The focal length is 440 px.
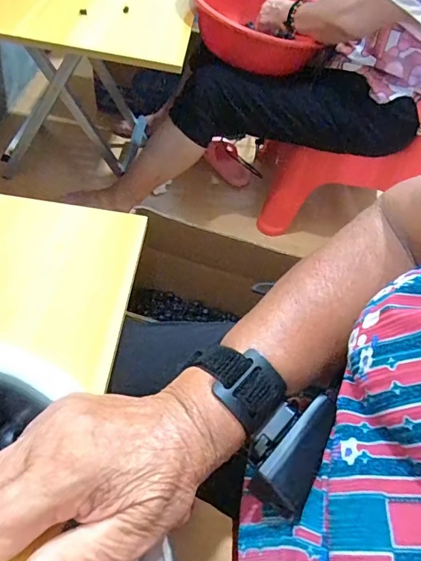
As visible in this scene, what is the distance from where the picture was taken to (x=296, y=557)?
26.0 cm

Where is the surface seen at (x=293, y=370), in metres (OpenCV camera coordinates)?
(0.051, 0.054, 0.274)

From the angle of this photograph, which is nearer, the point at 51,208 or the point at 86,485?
the point at 86,485

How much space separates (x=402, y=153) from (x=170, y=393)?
0.95 meters

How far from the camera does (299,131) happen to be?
0.98 meters

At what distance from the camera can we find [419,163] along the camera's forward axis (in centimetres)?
101.7

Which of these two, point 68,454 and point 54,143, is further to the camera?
point 54,143

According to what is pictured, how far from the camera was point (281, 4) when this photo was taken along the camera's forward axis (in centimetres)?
92.3

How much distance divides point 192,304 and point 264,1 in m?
0.72

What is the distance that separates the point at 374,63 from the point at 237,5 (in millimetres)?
374

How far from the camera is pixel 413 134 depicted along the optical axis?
94.3cm

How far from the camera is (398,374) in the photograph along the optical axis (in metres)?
0.21

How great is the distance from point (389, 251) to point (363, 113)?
73.3 cm

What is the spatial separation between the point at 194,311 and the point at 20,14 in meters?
0.86

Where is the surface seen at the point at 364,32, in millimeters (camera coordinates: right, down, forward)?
(296, -477, 798)

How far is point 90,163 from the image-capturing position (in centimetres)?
129.5

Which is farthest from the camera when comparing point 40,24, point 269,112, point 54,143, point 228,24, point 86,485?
point 54,143

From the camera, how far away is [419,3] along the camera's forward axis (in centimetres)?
71.2

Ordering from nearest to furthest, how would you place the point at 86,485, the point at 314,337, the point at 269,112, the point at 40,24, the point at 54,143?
the point at 86,485, the point at 314,337, the point at 269,112, the point at 40,24, the point at 54,143

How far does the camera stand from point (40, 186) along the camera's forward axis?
1278mm

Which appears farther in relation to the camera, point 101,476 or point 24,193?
point 24,193

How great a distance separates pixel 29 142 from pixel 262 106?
0.67 meters

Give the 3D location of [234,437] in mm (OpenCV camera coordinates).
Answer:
(13, 86, 251)
